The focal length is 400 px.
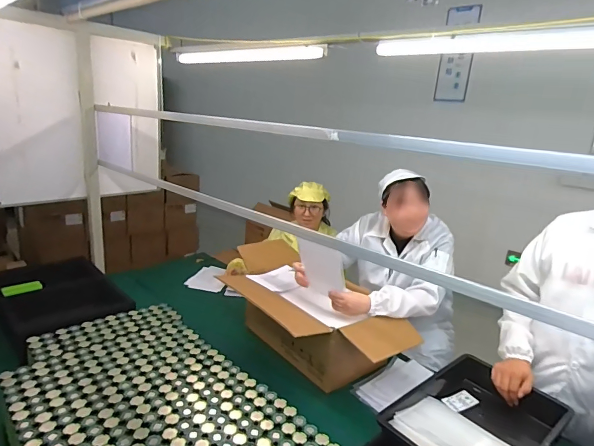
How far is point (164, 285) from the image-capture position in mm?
1754

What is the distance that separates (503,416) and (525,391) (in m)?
0.116

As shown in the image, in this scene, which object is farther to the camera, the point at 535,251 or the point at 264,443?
the point at 535,251

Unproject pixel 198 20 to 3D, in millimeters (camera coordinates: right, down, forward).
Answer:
(-470, -964, 1898)

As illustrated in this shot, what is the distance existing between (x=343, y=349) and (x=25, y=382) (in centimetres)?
80.9

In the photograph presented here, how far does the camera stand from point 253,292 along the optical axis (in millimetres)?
1352

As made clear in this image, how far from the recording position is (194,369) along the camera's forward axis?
1.061m

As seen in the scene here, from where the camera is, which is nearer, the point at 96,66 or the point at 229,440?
the point at 229,440

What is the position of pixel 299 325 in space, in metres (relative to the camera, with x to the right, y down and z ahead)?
(0.007, 0.295, 1.147)

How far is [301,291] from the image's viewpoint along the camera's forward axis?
138.9cm

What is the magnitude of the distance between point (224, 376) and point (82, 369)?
358mm

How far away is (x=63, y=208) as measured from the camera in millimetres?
2552

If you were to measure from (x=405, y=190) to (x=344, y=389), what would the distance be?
69.0cm

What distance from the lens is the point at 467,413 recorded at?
105.2 cm

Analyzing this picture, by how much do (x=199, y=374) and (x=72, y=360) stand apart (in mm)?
335

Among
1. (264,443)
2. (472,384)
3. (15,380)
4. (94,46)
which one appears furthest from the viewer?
(94,46)

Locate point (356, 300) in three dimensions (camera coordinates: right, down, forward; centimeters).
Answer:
(18.3, 24.1, 123.3)

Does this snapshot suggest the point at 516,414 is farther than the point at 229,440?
Yes

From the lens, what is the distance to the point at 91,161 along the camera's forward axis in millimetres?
1649

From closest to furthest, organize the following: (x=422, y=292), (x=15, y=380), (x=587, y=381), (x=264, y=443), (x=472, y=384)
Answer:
(x=264, y=443)
(x=15, y=380)
(x=587, y=381)
(x=472, y=384)
(x=422, y=292)

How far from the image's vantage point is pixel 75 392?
92.2cm

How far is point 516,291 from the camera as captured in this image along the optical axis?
4.026 ft

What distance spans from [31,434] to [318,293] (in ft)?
2.643
